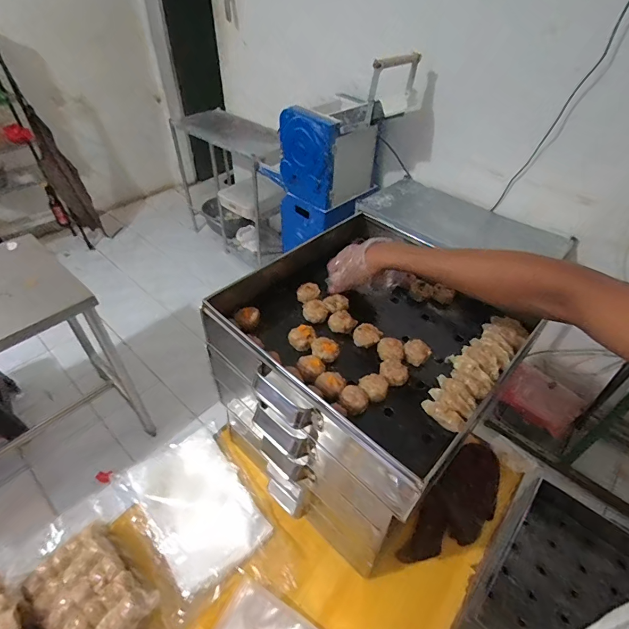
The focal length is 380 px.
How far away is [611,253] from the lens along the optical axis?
1.531m

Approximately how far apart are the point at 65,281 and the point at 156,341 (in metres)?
0.795

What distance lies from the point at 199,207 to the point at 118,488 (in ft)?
7.312

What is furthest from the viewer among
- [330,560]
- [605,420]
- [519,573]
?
[605,420]

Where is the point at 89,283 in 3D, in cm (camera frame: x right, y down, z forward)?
(-139.1, -18.9, 234.5)

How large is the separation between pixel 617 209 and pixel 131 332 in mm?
2341

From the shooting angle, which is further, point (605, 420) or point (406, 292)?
point (605, 420)

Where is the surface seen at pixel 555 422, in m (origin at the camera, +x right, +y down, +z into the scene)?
(1.048, 0.470, 1.650)

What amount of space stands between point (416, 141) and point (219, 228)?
1380 mm

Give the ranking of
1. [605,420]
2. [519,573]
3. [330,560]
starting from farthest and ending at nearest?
[605,420] → [519,573] → [330,560]

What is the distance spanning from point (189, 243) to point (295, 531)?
7.176ft

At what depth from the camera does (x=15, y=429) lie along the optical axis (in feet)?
5.108

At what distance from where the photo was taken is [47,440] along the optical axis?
5.312ft

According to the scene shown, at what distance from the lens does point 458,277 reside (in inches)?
19.87

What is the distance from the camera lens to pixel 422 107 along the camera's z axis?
148.9cm

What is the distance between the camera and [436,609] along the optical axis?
0.674 metres

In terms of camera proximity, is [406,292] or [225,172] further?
[225,172]

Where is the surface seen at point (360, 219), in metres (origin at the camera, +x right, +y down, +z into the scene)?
(0.093, -0.191, 0.764)

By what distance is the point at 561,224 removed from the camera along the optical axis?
5.130ft

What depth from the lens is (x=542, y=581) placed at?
887 millimetres

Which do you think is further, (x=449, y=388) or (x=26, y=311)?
(x=26, y=311)

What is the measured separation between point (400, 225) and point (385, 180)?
1.460 feet

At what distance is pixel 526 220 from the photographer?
166.5cm
